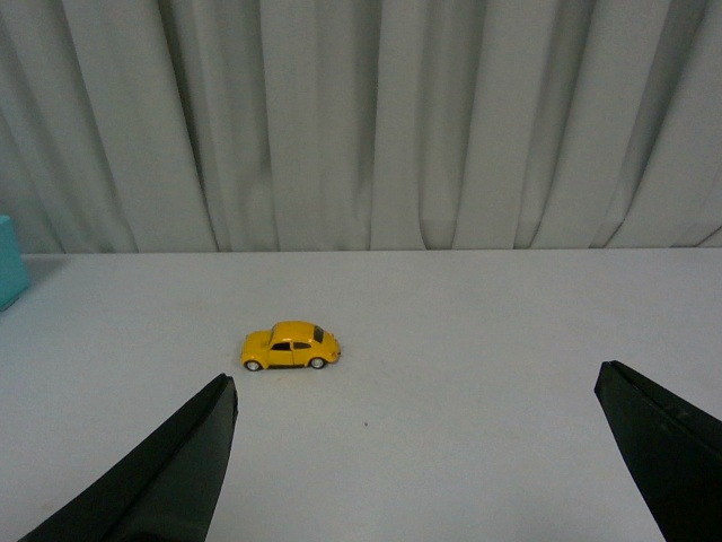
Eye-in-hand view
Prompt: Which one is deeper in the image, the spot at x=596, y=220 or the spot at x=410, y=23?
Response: spot at x=596, y=220

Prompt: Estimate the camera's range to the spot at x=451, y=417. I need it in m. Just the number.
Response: 0.414

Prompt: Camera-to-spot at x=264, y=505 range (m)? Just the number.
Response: 0.342

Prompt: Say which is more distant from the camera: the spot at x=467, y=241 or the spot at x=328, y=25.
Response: spot at x=467, y=241

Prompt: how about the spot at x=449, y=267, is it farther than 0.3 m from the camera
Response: Yes

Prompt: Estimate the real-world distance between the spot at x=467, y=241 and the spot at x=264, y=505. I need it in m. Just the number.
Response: 0.432

